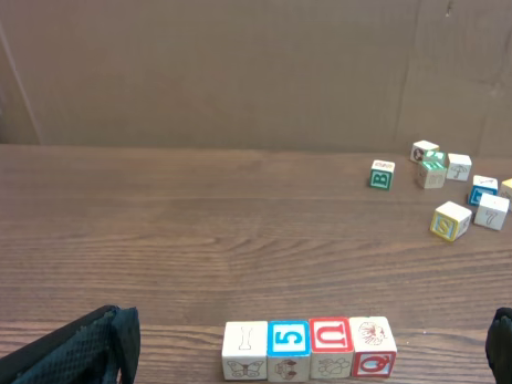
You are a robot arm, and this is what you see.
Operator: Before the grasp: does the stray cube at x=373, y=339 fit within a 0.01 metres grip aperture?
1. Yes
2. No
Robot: 2
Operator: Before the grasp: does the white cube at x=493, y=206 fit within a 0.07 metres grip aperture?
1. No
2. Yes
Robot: 2
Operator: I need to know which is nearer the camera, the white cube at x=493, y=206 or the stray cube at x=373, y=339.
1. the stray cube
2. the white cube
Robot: 1
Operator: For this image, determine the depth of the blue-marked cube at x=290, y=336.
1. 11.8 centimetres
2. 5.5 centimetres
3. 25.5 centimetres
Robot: 3
